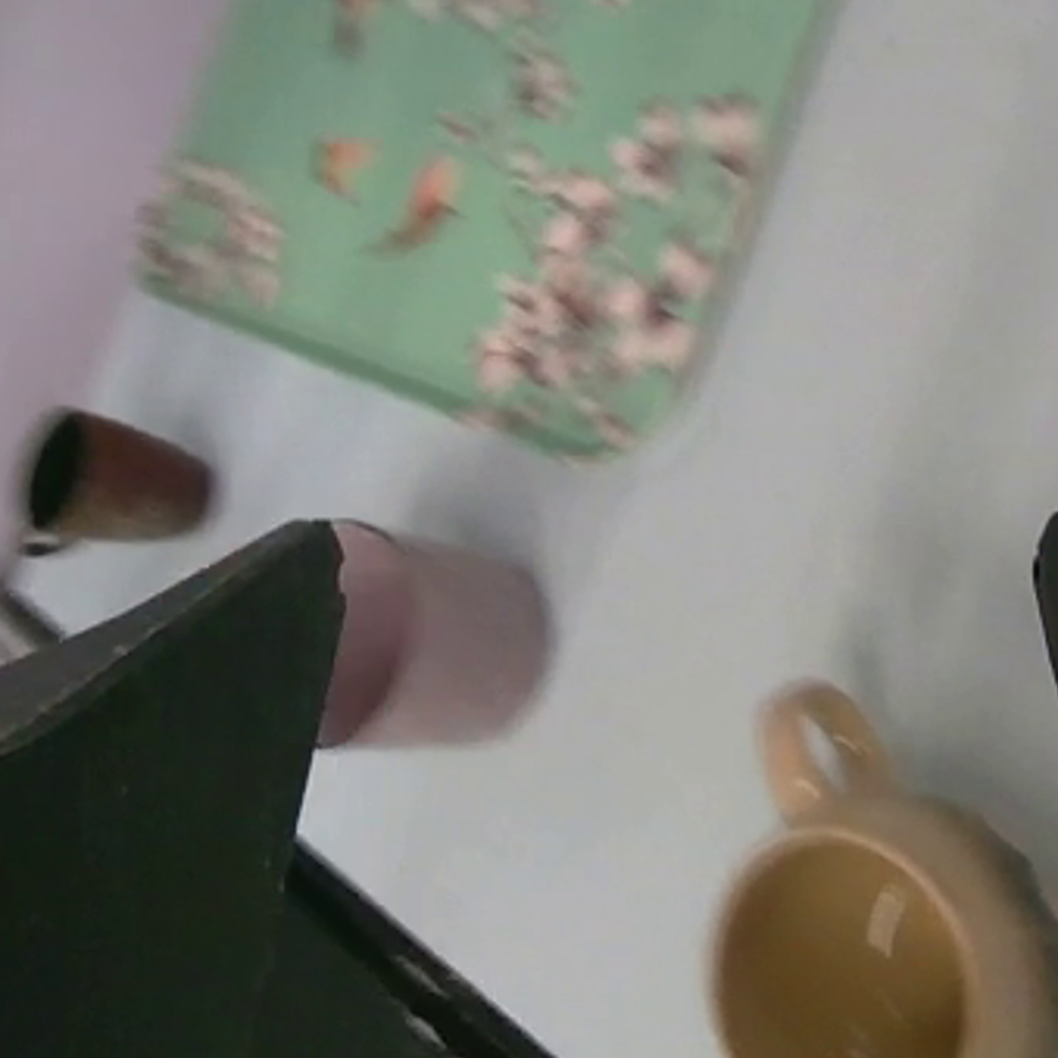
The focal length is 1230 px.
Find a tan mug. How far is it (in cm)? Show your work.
Pixel: (887, 978)
Opposite edges: (722, 912), (1043, 912)
Size in pixels = 1043 - 722 = 321 px
Actual size ≈ 9.1 cm
Depth = focal length · actual size / size in pixels = 1230 · 9.1 / 321 = 34.9 cm
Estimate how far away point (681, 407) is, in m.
0.515
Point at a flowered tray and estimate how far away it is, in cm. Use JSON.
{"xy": [472, 173], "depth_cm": 62.2}
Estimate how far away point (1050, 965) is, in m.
0.329
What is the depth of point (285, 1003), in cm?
55.4
